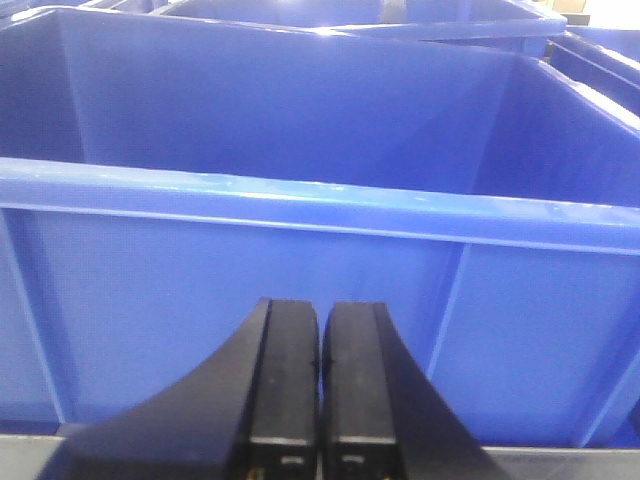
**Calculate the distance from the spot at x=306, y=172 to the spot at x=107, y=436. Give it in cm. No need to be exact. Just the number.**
45

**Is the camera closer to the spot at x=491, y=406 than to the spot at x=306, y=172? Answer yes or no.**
Yes.

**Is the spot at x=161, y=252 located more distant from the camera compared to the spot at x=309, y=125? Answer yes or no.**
No.

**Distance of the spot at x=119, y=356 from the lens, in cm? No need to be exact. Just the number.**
26

